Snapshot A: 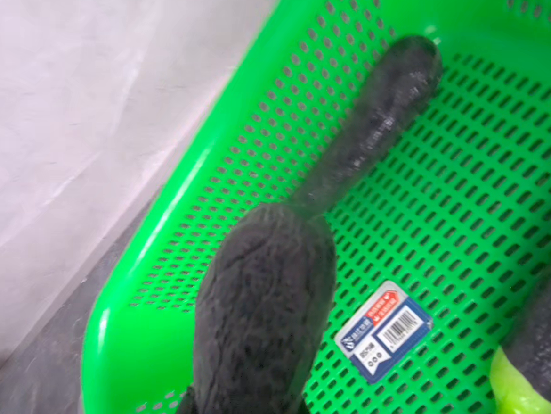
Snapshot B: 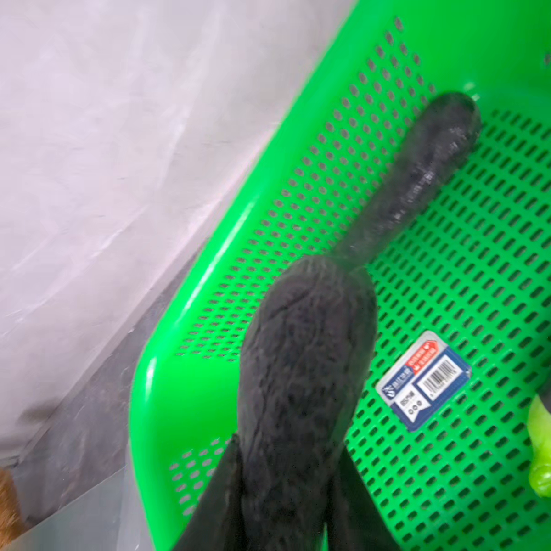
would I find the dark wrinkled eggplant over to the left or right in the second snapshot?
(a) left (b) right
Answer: (b) right
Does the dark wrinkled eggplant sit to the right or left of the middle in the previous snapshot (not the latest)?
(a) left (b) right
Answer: (b) right
